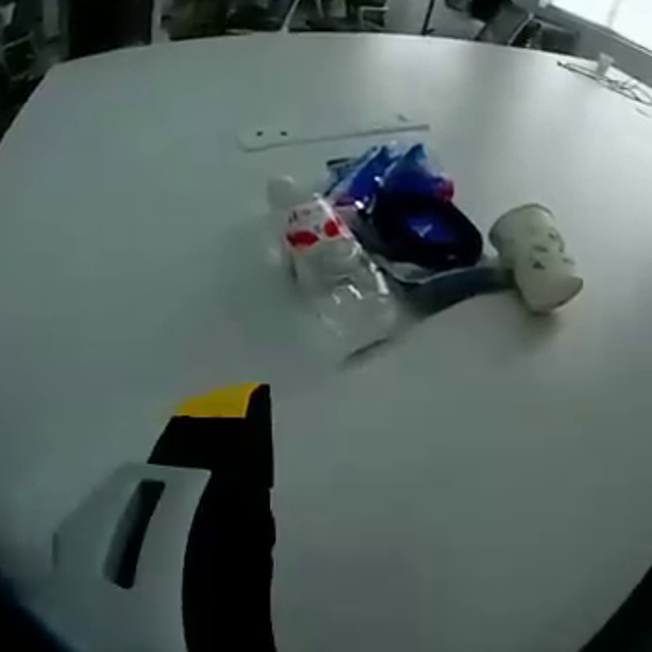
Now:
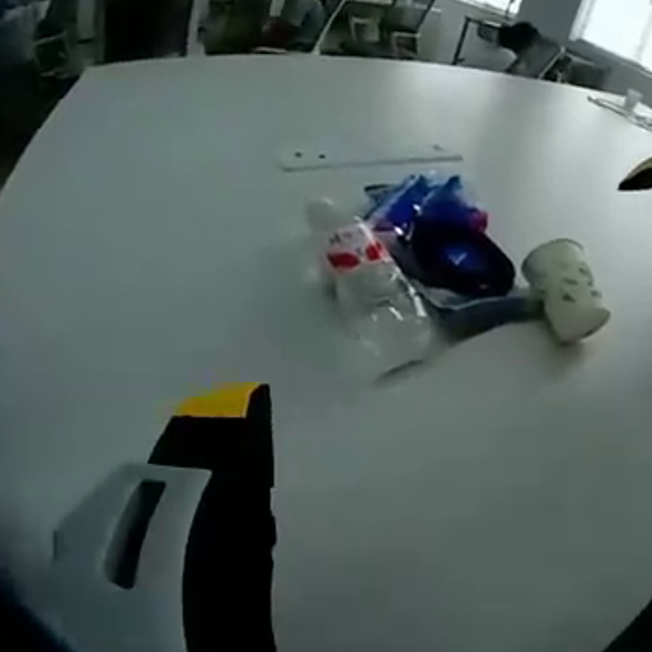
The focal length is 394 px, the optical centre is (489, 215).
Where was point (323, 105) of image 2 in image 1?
[285, 82]
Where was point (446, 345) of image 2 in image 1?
[414, 320]
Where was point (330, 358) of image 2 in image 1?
[295, 342]
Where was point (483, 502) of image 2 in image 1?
[459, 484]
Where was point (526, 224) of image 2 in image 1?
[497, 193]
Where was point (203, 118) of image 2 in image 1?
[165, 105]
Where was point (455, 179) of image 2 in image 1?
[418, 148]
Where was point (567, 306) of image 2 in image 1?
[537, 274]
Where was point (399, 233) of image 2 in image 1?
[359, 207]
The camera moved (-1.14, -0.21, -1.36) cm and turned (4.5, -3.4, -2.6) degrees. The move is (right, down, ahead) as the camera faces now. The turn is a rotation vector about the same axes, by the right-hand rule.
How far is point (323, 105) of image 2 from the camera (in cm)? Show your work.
In image 1: (285, 82)
Lens distortion: too large to triangulate
Depth by eye ~ 65.5 cm
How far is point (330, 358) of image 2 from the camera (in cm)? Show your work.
In image 1: (295, 342)
Lens distortion: too large to triangulate
Depth by eye ~ 26.5 cm
